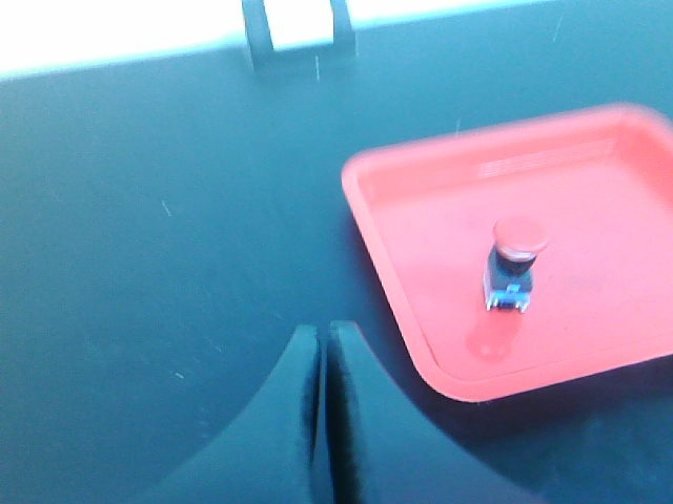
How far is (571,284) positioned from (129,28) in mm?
647

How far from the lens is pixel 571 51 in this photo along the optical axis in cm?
70.1

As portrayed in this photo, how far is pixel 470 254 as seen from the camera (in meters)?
0.448

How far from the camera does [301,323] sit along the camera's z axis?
41.3 cm

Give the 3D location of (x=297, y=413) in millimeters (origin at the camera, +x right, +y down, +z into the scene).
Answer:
(-4, 28, 79)

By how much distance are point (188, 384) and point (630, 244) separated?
381 mm

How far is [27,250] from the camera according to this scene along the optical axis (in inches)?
19.30

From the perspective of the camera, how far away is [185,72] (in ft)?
2.348

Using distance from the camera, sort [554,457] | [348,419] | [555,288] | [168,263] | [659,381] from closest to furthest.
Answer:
[348,419]
[554,457]
[659,381]
[555,288]
[168,263]

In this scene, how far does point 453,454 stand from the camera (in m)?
0.069

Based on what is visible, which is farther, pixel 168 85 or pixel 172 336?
pixel 168 85

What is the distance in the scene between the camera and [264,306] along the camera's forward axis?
0.428 m

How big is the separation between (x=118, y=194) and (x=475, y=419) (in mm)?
404

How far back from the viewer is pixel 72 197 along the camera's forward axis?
1.781 ft

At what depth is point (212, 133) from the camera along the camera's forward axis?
2.011 feet

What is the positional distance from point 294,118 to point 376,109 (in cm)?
10.0

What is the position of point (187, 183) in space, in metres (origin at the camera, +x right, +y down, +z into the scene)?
(-0.144, -0.051, 0.550)

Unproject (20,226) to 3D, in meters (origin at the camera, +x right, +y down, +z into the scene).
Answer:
(-0.299, -0.005, 0.516)

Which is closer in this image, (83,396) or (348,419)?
(348,419)

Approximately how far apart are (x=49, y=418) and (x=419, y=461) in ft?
1.251

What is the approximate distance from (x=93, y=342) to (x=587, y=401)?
366 millimetres

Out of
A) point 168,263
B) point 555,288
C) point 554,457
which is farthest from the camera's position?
point 168,263

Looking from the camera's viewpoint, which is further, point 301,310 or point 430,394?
point 301,310
